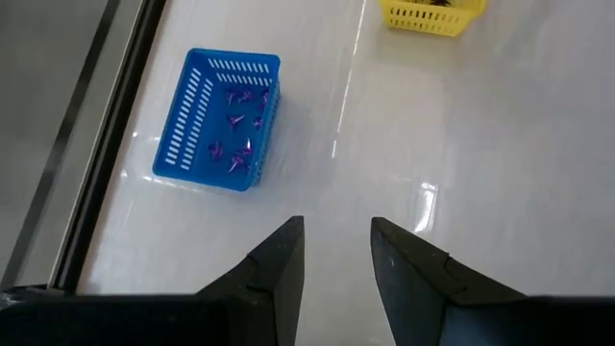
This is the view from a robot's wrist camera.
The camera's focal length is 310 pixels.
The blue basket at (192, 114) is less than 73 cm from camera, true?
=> yes
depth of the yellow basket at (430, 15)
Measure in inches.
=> 13 in
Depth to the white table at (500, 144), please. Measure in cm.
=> 34 cm
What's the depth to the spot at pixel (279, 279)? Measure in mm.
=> 64 mm
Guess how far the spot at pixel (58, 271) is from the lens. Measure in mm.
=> 377 mm
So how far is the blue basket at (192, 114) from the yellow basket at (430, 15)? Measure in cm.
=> 29 cm
